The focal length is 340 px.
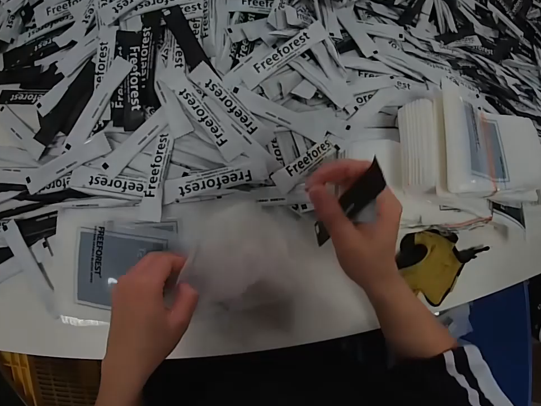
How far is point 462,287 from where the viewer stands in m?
0.497

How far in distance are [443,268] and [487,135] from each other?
0.194 meters

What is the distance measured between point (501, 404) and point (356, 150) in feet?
1.093

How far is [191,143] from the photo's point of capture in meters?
0.372

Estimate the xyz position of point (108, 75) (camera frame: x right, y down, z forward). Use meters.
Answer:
(-0.186, -0.141, 0.340)

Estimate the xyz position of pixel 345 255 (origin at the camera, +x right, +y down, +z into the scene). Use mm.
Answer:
(61, 43, 276)

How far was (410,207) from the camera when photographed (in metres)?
0.403

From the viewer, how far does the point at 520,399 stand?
55.1cm

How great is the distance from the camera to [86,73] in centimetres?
34.3

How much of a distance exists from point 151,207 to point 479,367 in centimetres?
38.7

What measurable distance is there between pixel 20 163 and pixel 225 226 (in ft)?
0.866

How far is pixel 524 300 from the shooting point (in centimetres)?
60.2

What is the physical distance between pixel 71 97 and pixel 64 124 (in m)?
0.035

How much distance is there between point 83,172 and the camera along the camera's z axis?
335mm

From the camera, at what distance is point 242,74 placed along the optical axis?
0.385 metres

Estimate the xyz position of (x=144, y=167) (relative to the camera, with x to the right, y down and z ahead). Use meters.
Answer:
(-0.136, -0.037, 0.349)

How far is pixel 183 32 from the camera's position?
0.376 metres

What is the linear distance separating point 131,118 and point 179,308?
20.9 centimetres
